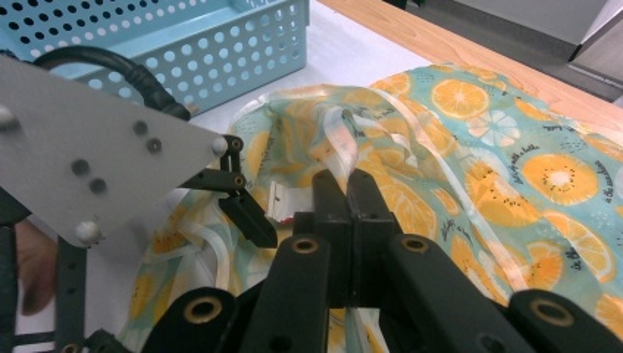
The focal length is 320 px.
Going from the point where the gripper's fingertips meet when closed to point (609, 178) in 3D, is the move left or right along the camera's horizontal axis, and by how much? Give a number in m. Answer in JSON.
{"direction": "right", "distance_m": 0.217}

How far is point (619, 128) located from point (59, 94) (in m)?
0.42

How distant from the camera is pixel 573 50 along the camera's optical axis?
1.29 m

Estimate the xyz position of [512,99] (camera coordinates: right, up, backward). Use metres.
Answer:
(0.189, 0.072, -0.298)

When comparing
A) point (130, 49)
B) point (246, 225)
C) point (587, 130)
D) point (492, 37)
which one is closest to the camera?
point (246, 225)

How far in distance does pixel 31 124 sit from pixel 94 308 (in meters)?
0.17

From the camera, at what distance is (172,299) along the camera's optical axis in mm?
205

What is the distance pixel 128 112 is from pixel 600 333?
136 millimetres

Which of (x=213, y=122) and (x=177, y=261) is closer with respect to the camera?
(x=177, y=261)

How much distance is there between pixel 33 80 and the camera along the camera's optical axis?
0.307 feet

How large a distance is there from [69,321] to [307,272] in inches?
4.92

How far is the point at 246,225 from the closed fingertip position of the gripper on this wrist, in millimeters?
91

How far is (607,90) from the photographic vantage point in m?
1.20

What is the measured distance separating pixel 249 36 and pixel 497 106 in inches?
9.24

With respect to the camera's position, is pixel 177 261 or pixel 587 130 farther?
pixel 587 130

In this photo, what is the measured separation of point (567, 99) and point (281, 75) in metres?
0.30

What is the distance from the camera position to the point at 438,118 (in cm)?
29.0

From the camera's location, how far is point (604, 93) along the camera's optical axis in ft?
3.92

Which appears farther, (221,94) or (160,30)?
(160,30)

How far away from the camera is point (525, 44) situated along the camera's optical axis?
1.41 meters

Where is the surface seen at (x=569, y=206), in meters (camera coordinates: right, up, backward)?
(0.189, -0.022, -0.232)

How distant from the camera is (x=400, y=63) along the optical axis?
13.68 inches

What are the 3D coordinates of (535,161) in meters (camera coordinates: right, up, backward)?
(0.181, 0.012, -0.255)

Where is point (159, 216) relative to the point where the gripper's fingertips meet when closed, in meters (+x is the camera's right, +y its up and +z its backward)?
(-0.127, -0.025, -0.136)

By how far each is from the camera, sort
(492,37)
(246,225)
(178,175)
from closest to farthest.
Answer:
(178,175), (246,225), (492,37)

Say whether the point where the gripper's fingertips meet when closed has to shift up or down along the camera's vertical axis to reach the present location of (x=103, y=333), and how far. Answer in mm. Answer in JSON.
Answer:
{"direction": "down", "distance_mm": 66}

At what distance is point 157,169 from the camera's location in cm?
12.6
